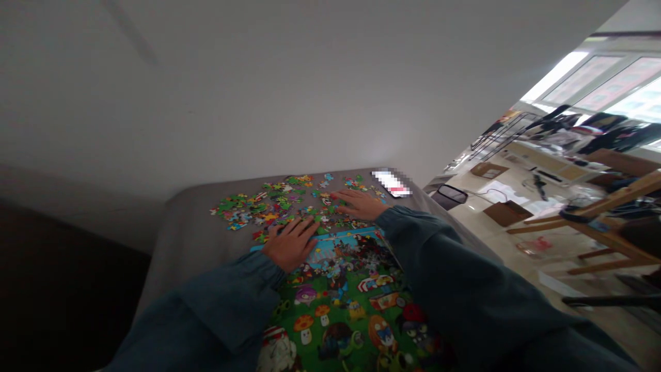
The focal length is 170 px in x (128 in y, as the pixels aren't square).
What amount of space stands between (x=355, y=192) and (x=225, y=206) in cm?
31.2

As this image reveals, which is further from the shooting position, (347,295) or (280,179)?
(280,179)

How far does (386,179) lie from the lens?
62.6cm

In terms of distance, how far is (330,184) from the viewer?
0.522 m

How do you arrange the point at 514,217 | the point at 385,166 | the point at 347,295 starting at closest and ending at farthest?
the point at 347,295, the point at 385,166, the point at 514,217

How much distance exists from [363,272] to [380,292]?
4.7 cm

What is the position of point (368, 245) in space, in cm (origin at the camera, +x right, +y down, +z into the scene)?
(7.6, 17.9, 37.9)

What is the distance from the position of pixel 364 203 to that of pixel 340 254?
0.496 feet

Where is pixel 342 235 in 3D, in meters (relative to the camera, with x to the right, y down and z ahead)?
(0.018, 0.152, 0.385)

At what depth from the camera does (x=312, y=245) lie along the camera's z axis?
1.119ft

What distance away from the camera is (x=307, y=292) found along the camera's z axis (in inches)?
11.05

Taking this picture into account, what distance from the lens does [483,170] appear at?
7.450ft

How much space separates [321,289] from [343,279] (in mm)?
43

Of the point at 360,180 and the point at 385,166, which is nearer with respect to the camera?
the point at 360,180

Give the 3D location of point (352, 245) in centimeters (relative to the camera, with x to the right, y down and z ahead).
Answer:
(3.8, 17.4, 36.7)

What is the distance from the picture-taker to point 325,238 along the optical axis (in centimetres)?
37.3

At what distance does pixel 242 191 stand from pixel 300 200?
0.151 m

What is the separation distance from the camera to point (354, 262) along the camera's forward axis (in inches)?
13.33

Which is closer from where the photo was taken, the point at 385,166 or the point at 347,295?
the point at 347,295

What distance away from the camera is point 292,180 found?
500mm

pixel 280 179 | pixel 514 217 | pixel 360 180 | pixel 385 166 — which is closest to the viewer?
pixel 280 179

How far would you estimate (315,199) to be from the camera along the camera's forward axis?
46.0 centimetres

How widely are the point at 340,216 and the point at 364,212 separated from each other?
0.089 metres
